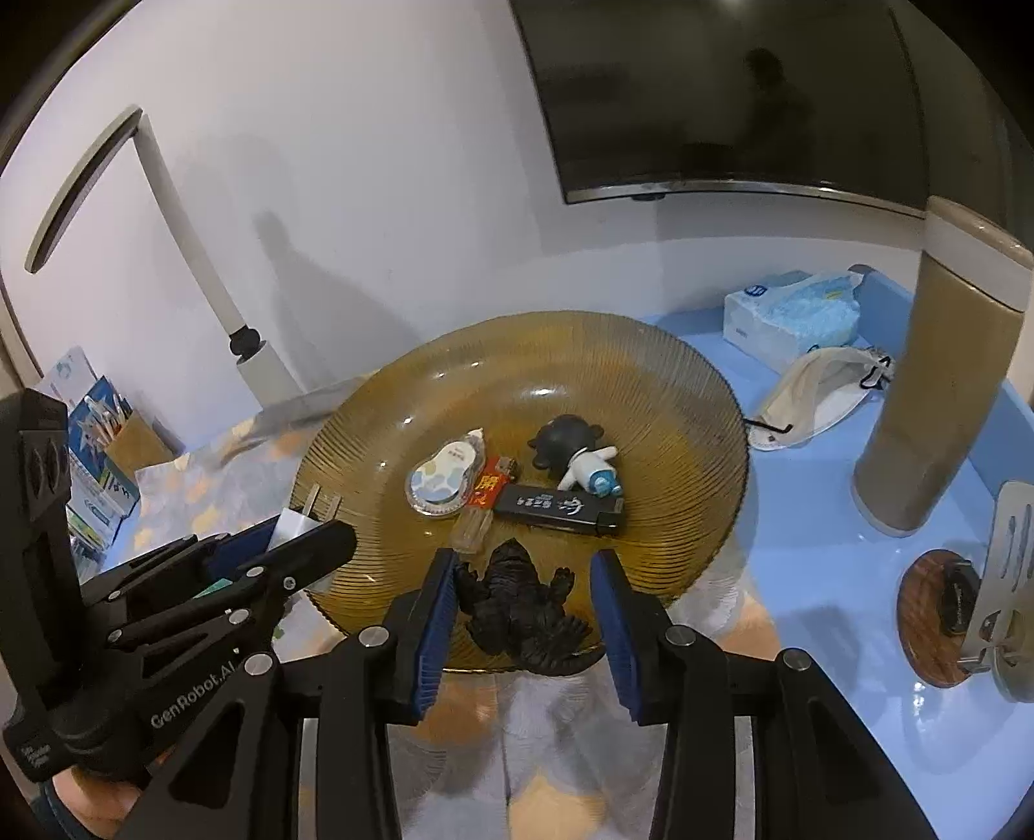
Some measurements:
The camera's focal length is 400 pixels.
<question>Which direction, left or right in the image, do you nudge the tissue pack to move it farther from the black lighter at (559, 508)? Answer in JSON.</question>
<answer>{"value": "right"}</answer>
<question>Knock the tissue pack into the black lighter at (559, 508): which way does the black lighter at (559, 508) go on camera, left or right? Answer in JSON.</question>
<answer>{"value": "left"}</answer>
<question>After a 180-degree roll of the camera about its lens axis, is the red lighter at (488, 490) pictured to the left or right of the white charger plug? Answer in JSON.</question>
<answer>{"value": "left"}</answer>
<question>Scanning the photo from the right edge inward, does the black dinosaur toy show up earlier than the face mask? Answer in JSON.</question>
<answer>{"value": "no"}</answer>
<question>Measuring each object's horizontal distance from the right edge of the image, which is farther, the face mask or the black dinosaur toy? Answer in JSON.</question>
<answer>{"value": "the black dinosaur toy"}</answer>
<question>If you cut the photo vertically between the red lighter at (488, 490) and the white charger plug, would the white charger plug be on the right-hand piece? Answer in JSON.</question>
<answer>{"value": "no"}</answer>
